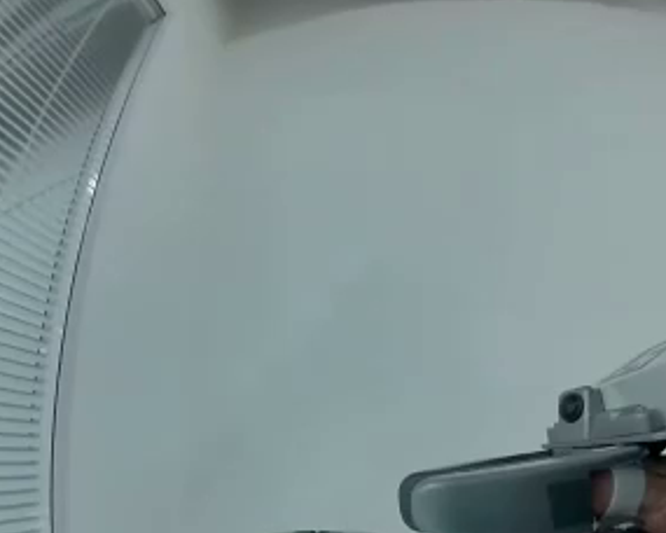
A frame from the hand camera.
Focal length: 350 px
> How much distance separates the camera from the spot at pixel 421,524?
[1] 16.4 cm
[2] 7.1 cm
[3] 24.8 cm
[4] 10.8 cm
4
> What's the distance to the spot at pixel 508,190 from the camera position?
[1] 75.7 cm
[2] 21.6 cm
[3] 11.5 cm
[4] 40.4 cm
1
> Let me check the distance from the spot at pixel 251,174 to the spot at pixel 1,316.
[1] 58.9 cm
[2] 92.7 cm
1
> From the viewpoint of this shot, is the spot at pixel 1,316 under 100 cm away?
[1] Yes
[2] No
1
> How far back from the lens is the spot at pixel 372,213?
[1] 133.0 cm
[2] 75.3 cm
2
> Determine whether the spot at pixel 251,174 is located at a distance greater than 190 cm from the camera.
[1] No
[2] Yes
1
